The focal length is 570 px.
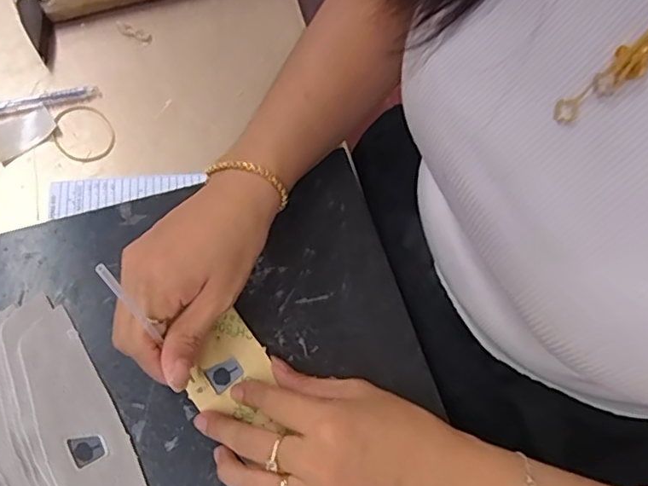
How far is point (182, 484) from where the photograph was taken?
322 mm

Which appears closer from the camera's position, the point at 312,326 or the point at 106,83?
the point at 312,326

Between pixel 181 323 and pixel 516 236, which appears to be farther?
pixel 181 323

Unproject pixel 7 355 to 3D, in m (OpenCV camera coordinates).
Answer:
(-0.191, 0.067, 0.308)

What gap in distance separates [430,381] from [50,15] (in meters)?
0.422

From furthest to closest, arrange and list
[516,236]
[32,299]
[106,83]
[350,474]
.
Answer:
[106,83] > [32,299] > [350,474] > [516,236]

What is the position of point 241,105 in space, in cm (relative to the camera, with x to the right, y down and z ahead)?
(-6.9, -10.9, 46.5)

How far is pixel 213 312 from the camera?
0.301 meters

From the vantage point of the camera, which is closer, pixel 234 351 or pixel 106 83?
pixel 234 351

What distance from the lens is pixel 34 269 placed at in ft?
1.194

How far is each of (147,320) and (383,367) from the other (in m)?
0.163

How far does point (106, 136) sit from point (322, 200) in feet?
0.596

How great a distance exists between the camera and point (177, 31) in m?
0.489

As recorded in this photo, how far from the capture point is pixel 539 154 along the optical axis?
9.74 inches

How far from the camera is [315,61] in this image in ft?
1.249

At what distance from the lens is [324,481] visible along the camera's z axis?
28.9cm

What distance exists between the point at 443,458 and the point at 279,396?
9.2 centimetres

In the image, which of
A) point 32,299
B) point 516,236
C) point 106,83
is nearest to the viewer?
point 516,236

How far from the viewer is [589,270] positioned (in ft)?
0.775

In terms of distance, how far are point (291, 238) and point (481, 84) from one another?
17.6 centimetres

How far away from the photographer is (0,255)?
0.364m

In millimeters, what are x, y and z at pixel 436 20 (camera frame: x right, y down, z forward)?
(47, -99, 282)

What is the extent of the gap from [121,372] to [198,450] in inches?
2.82
